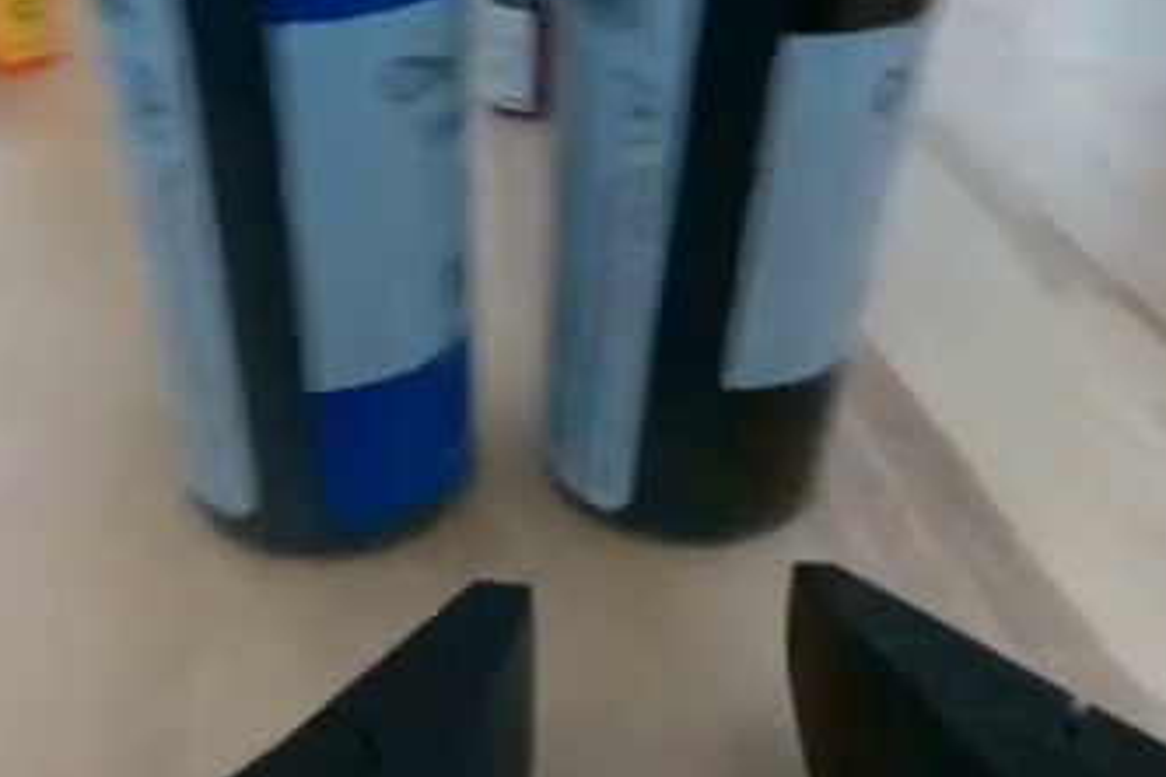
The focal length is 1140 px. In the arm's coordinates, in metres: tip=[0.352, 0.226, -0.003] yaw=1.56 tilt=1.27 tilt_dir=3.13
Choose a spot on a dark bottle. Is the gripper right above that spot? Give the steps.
Dark bottle: at (744, 162)
Going straight down, the gripper lands at: (661, 673)
Gap right in the image ≈ 0.006 m
Gap up in the image ≈ 0.015 m
Image right, in the arm's axes = (cos(yaw), sin(yaw)) = (cos(1.56), sin(1.56)) = (0.011, 1.000)
Image up, in the arm's axes = (-sin(yaw), cos(yaw)) = (-1.000, 0.011)
Move = gap right × image right + gap up × image up = 0.006 × (0.011, 1.000) + 0.015 × (-1.000, 0.011) = (-0.015, 0.006) m
Goal = tip + move = (0.352, 0.226) + (-0.015, 0.006) = (0.337, 0.232) m
Distance to move = √((-0.015)² + 0.006²) = 0.016 m
Lined up (within 0.02 m)? 0.016 < 0.02, so yes
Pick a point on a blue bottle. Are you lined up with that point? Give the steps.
Blue bottle: at (302, 162)
Going straight down, the gripper lands at: (661, 673)
Gap right in the image ≈ -0.032 m
Gap up in the image ≈ 0.016 m
Image right, in the arm's axes = (cos(yaw), sin(yaw)) = (cos(1.56), sin(1.56)) = (0.011, 1.000)
Image up, in the arm's axes = (-sin(yaw), cos(yaw)) = (-1.000, 0.011)
Move = gap right × image right + gap up × image up = -0.032 × (0.011, 1.000) + 0.016 × (-1.000, 0.011) = (-0.016, -0.032) m
Goal = tip + move = (0.352, 0.226) + (-0.016, -0.032) = (0.336, 0.194) m
Distance to move = √((-0.016)² + (-0.032)²) = 0.036 m
Lined up (within 0.02 m)? 0.036 ≥ 0.02, so no
